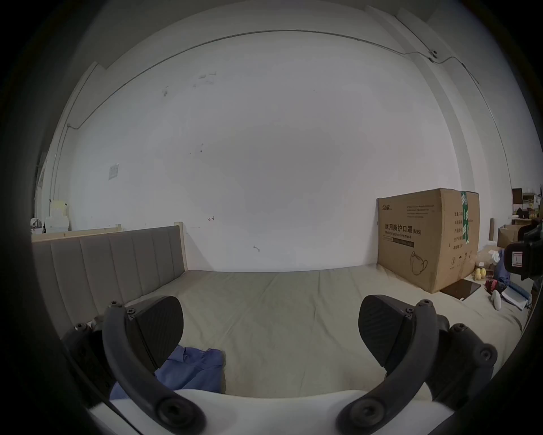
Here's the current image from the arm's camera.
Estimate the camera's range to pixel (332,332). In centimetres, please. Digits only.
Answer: 41.3
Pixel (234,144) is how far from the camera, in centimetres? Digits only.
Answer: 110.1
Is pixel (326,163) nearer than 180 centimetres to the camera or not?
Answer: yes
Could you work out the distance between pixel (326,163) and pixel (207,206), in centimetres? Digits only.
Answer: 91.7
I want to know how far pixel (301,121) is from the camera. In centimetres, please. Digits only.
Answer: 106.5
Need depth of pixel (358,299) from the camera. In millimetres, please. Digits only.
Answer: 586
